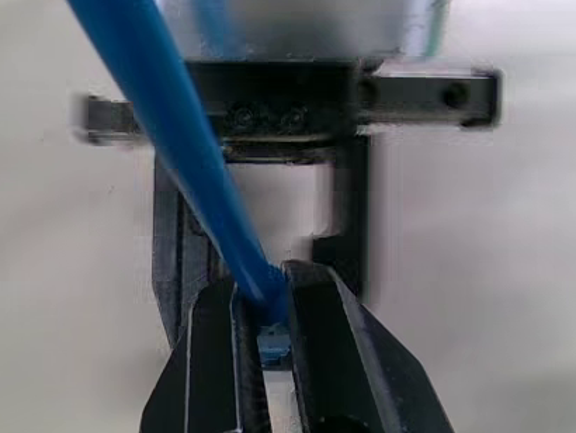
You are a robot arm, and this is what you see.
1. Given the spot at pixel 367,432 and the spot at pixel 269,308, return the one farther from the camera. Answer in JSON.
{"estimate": "spot at pixel 269,308"}
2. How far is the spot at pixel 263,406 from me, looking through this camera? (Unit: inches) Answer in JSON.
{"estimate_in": 2.7}
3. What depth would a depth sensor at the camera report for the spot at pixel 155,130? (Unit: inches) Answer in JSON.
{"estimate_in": 2.3}
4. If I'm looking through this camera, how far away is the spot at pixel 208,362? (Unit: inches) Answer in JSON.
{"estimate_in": 2.8}
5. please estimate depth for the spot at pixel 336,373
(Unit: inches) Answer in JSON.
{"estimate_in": 2.7}
